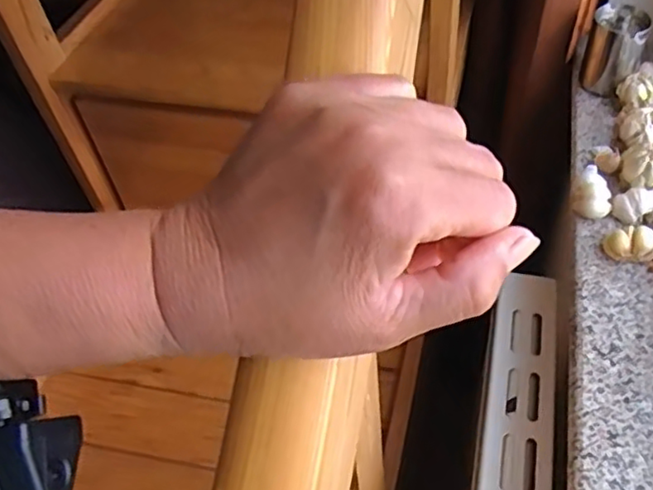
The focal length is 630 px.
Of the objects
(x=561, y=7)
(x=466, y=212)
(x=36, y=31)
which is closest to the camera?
(x=466, y=212)

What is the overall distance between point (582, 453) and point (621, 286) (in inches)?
6.33

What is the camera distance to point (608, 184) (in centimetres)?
60.0

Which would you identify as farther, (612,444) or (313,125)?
(612,444)

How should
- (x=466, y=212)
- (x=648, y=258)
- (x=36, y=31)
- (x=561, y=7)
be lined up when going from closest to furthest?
1. (x=466, y=212)
2. (x=648, y=258)
3. (x=561, y=7)
4. (x=36, y=31)

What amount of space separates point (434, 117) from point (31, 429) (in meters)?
0.167

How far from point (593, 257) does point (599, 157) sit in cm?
11.9

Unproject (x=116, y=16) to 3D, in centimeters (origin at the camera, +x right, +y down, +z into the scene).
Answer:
(-27.2, -30.1, 85.2)

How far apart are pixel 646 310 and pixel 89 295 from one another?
468 mm

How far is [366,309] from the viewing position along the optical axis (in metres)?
0.198

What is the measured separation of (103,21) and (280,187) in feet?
2.463

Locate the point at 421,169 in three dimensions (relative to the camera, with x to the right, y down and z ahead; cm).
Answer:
(2.9, -2.3, 18.9)

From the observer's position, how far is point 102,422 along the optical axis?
826 mm

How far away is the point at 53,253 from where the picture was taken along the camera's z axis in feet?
0.694

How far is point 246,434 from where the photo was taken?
232mm

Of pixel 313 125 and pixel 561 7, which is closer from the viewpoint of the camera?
pixel 313 125

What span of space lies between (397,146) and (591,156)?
511 mm

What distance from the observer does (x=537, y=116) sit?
775mm

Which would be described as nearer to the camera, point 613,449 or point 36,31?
point 613,449

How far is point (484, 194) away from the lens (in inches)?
7.72

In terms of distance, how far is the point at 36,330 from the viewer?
0.666 feet

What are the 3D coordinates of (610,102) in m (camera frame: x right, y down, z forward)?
(0.323, -0.163, 0.679)

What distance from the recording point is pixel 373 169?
7.19 inches
